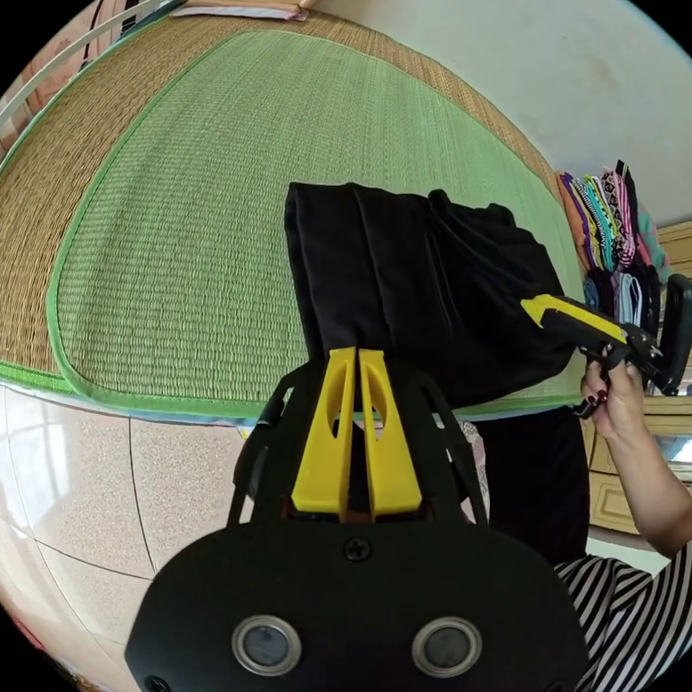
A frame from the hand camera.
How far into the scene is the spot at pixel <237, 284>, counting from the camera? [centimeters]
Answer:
19.9 cm
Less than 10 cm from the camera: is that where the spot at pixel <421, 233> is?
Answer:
No
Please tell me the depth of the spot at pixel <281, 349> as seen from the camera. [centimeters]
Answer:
20.9 cm
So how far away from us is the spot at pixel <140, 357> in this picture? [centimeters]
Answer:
16.0 cm
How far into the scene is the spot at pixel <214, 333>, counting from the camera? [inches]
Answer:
7.4 in
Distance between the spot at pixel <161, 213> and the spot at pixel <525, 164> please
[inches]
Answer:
36.2 in
